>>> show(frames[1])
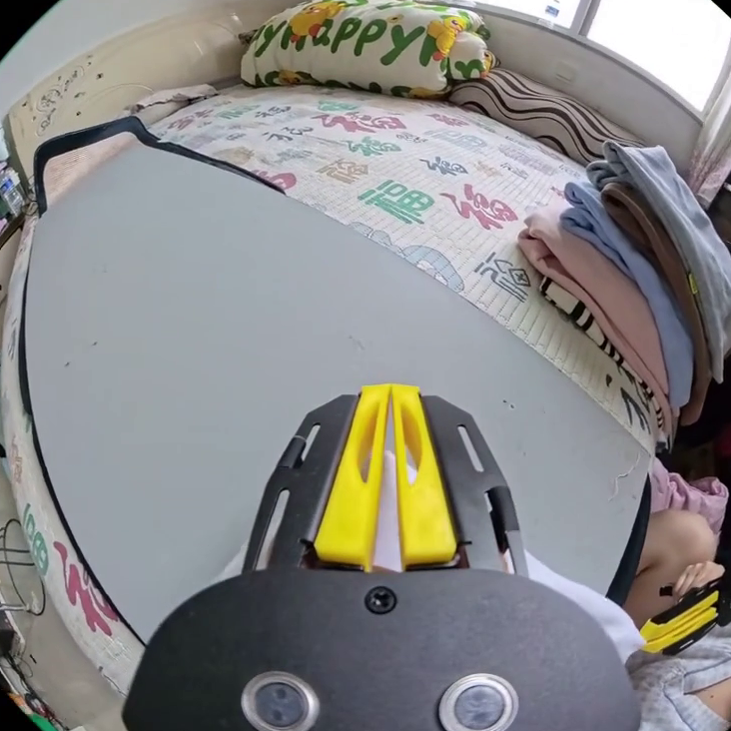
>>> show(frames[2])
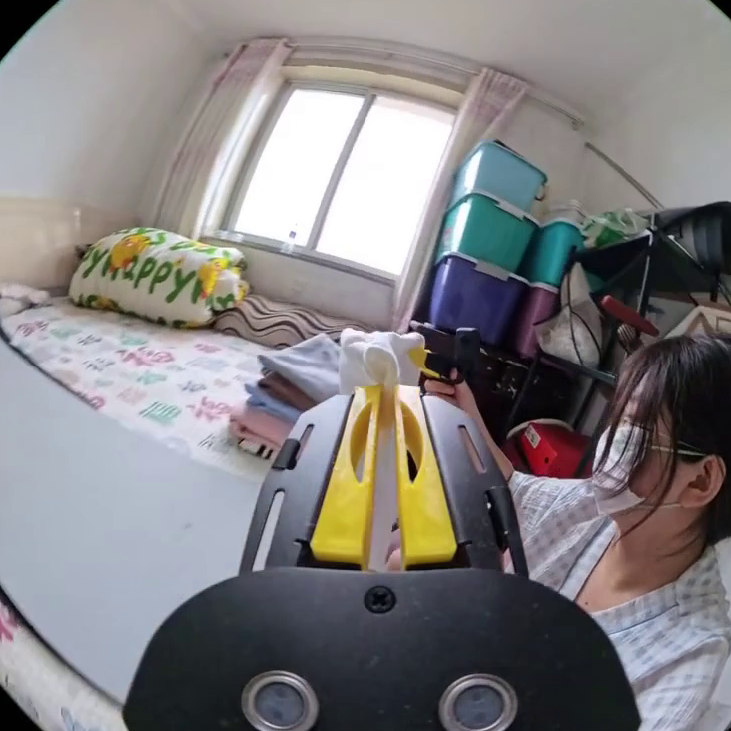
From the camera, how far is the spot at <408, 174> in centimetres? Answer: 195.9 cm
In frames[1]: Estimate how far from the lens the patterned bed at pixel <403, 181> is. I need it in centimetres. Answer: 44.9 cm
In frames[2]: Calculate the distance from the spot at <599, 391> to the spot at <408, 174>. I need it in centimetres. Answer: 207.3 cm
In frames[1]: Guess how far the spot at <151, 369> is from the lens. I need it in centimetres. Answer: 24.9 cm
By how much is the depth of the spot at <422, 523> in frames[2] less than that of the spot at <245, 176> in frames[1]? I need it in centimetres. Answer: 37.6 cm
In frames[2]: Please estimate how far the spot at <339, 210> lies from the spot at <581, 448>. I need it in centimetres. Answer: 228.9 cm
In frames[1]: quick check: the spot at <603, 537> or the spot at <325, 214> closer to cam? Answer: The spot at <603, 537>
